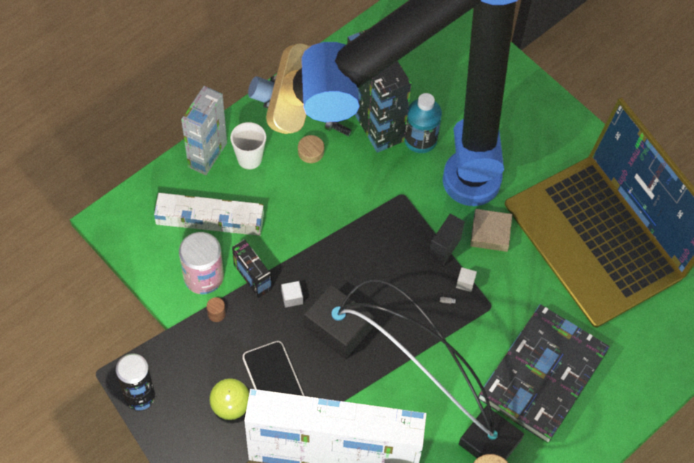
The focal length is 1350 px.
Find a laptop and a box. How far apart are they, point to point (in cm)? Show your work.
Laptop: at (613, 221), depth ≈ 255.8 cm
Box: at (491, 230), depth ≈ 252.6 cm
Gap across the image ≈ 23.5 cm
Depth gap = 255.8 - 252.6 = 3.2 cm
Total distance = sqrt(gap across the image^2 + depth gap^2) = sqrt(23.5^2 + 3.2^2) = 23.7 cm
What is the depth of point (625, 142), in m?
2.501
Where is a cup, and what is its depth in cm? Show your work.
Location: (249, 144)
Edge pixels: (243, 123), (257, 165)
Size in pixels = sqrt((257 - 243)^2 + (165 - 123)^2) = 44 px
Physical size ≈ 8.5 cm
Distance from the camera = focal length * physical size / size in pixels = 1350 * 8.5 / 44 = 260.8 cm
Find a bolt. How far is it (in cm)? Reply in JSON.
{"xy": [338, 128], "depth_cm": 263.0}
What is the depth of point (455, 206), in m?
2.577
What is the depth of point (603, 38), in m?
3.533
